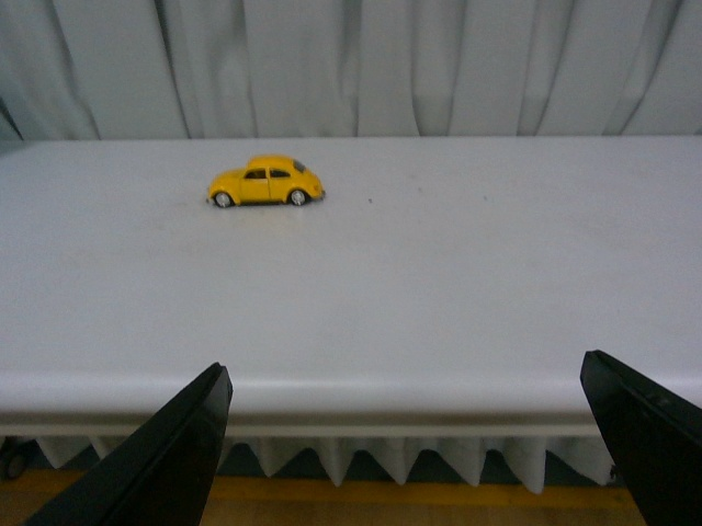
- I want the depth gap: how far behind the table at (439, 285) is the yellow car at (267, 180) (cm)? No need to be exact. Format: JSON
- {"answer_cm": 11}
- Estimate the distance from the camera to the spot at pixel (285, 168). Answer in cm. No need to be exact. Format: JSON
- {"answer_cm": 47}
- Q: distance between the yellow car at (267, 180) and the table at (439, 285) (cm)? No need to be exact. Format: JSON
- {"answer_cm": 23}
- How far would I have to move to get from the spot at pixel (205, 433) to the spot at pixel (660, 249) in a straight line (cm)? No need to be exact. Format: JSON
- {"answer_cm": 45}
